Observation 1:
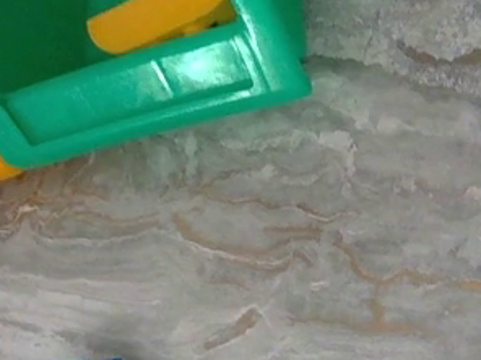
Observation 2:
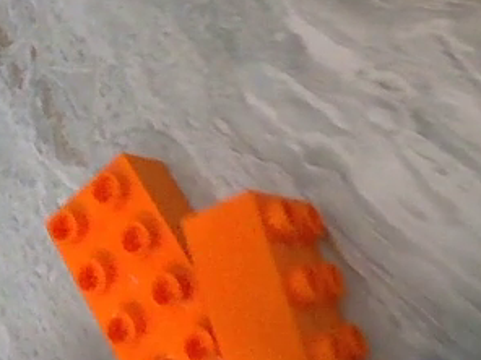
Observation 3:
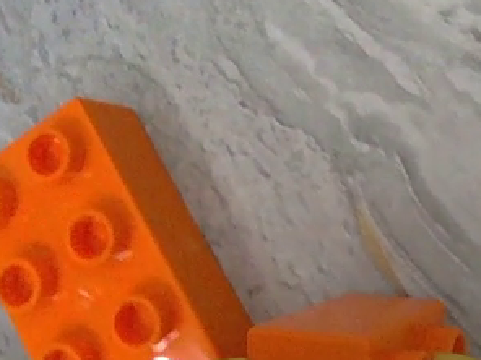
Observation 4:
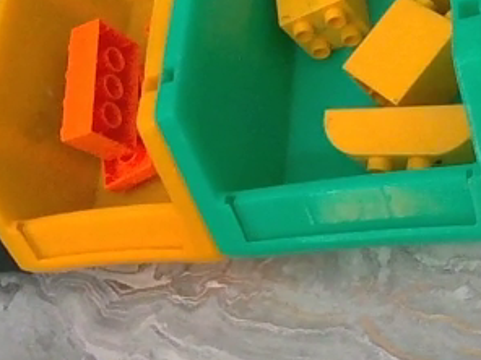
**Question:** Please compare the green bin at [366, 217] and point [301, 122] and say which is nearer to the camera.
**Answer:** The green bin at [366, 217].

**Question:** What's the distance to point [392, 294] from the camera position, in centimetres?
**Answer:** 25 centimetres.

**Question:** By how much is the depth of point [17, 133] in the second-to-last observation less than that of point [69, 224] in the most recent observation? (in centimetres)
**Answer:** 16 centimetres.

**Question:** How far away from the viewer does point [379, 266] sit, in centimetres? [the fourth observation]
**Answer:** 25 centimetres.

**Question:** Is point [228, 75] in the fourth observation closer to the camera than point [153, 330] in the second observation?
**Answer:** No.

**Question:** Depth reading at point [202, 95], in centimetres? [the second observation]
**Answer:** 19 centimetres.

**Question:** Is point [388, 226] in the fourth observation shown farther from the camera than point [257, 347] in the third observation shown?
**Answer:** Yes.

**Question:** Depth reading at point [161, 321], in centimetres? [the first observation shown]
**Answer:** 24 centimetres.

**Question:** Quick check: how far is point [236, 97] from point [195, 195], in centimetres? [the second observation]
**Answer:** 3 centimetres.

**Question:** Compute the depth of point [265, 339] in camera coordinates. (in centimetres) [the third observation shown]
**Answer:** 9 centimetres.

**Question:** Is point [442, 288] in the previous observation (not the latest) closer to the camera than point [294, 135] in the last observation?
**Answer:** Yes.

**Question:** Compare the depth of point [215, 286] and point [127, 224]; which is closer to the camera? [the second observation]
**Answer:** Point [215, 286].

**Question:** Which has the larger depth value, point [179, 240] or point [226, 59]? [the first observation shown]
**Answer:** Point [179, 240].

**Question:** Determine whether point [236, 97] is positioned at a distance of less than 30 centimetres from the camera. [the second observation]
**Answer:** Yes.

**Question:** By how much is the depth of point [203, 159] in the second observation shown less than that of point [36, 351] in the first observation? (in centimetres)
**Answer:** 8 centimetres.

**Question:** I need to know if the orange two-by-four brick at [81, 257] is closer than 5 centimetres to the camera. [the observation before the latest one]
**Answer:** No.

